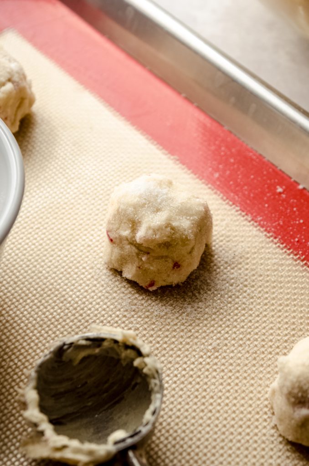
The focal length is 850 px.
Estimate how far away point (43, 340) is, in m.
0.283
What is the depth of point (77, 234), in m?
0.313
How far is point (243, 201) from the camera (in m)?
0.326
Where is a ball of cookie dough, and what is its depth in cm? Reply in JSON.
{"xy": [156, 231], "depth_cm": 28.4}
